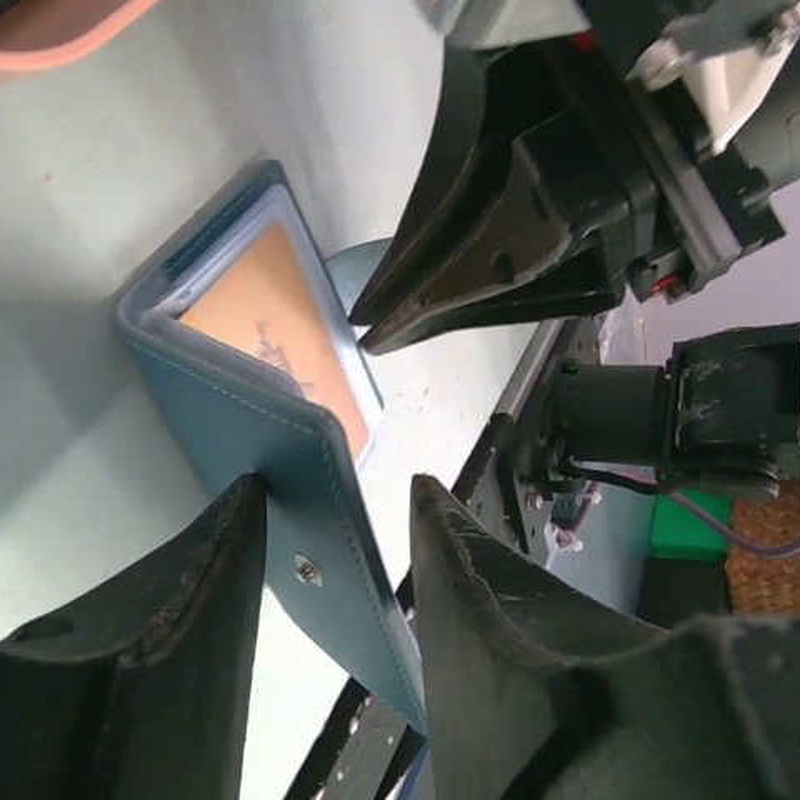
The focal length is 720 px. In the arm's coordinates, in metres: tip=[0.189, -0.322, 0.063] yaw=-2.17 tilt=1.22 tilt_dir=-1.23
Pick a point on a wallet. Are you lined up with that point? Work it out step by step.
Wallet: pixel (264, 395)
Where the gripper would land if lowered vertically: (142, 472)
Error right in the image ≈ -0.024 m (as if seen from straight overhead; perspective puts the point's pixel right of the landing spot)
Error up in the image ≈ 0.020 m
Image right, in the arm's axes = (cos(yaw), sin(yaw)) = (cos(-2.17), sin(-2.17)) = (-0.564, -0.826)
Image up, in the arm's axes = (-sin(yaw), cos(yaw)) = (0.826, -0.564)
Move = error right × image right + error up × image up = -0.024 × (-0.564, -0.826) + 0.020 × (0.826, -0.564) = (0.030, 0.009) m
Goal = tip + move = (0.189, -0.322) + (0.030, 0.009) = (0.219, -0.313) m
Distance to move = √(0.030² + 0.009²) = 0.031 m
Lined up (within 0.02 m)? 0.031 ≥ 0.02, so no
